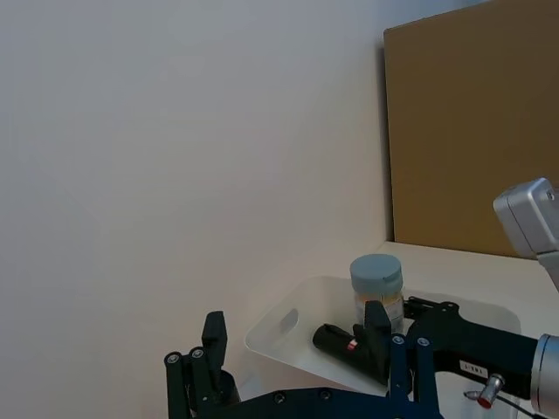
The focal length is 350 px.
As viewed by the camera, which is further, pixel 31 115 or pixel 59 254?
pixel 59 254

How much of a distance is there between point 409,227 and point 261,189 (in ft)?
1.65

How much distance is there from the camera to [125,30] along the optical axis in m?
0.35

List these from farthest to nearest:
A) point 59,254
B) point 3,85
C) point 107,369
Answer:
point 107,369
point 59,254
point 3,85

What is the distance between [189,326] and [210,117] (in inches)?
10.76

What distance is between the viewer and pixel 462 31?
2.233ft

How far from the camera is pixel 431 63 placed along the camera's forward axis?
0.73 m

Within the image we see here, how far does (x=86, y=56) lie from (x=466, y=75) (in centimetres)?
69.0

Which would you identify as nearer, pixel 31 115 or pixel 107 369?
pixel 31 115

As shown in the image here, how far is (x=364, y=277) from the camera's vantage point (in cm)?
33.9

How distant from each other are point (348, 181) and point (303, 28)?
12.46 inches

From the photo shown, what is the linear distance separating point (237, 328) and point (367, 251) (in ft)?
1.44

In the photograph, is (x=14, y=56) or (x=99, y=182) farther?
(x=99, y=182)

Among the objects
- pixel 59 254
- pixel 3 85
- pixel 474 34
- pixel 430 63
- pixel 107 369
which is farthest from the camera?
pixel 430 63

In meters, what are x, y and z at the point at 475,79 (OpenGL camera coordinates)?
(0.395, 0.254, -0.693)

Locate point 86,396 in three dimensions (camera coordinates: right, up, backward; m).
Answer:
(-0.199, -0.196, -0.348)

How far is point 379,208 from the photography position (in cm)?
88.1

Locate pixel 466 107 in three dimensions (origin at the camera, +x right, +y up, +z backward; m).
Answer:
(0.390, 0.203, -0.716)

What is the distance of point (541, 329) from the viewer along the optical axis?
0.55 metres

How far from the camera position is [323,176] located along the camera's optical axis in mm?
665

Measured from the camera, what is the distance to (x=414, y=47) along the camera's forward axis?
2.431 ft

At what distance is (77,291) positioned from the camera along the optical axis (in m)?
0.34

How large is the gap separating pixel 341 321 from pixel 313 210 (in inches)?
7.98
